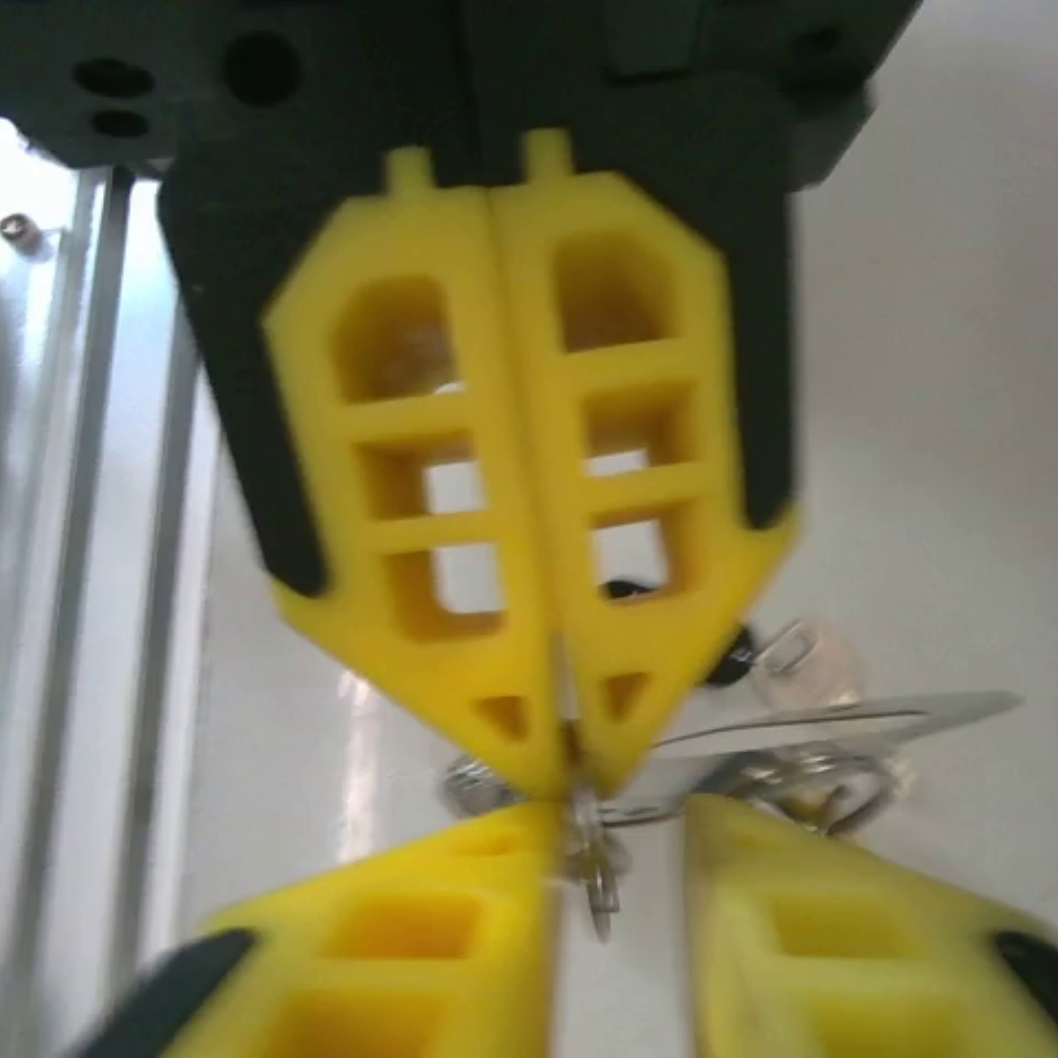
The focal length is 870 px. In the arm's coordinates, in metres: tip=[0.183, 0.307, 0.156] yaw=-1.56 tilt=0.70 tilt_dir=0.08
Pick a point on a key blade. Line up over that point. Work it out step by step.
Key blade: pixel (858, 717)
Where the gripper would land: (648, 776)
Error right in the picture ~ 0.056 m
Error up in the picture ~ 0.015 m
Picture right, in the arm's axes = (cos(yaw), sin(yaw)) = (cos(-1.56), sin(-1.56)) = (0.011, -1.000)
Picture up, in the arm's axes = (-sin(yaw), cos(yaw)) = (1.000, 0.011)
Move = error right * picture right + error up * picture up = 0.056 * (0.011, -1.000) + 0.015 * (1.000, 0.011) = (0.016, -0.056) m
Target = tip + move = (0.183, 0.307) + (0.016, -0.056) = (0.199, 0.251) m
Length of the move = sqrt(0.016**2 + (-0.056)**2) = 0.058 m
Already lined up (within 0.02 m)? 0.058 >= 0.02, so no
